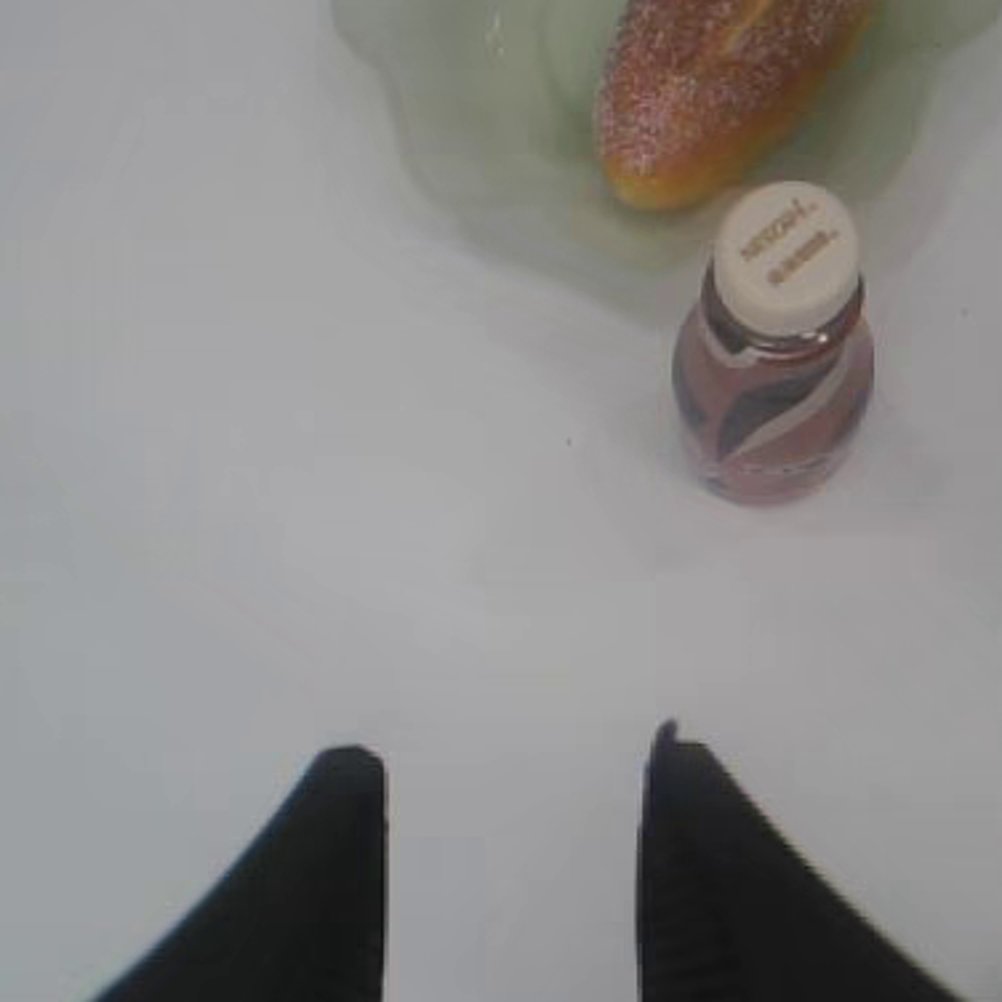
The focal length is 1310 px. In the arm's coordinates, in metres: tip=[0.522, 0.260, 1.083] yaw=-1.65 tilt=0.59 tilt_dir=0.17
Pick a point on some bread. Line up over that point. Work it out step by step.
Bread: pixel (731, 38)
Spot straight below the gripper: (656, 786)
Offset right in the image ≈ 0.030 m
Offset up in the image ≈ 0.228 m
Image right, in the arm's axes = (cos(yaw), sin(yaw)) = (cos(-1.65), sin(-1.65)) = (-0.079, -0.997)
Image up, in the arm's axes = (-sin(yaw), cos(yaw)) = (0.997, -0.079)
Move = offset right × image right + offset up × image up = 0.030 × (-0.079, -0.997) + 0.228 × (0.997, -0.079) = (0.225, -0.048) m
Target = tip + move = (0.522, 0.260) + (0.225, -0.048) = (0.747, 0.212) m
Distance to move = √(0.225² + (-0.048)²) = 0.230 m
Lined up before moving (within 0.02 m)? 0.230 ≥ 0.02, so no
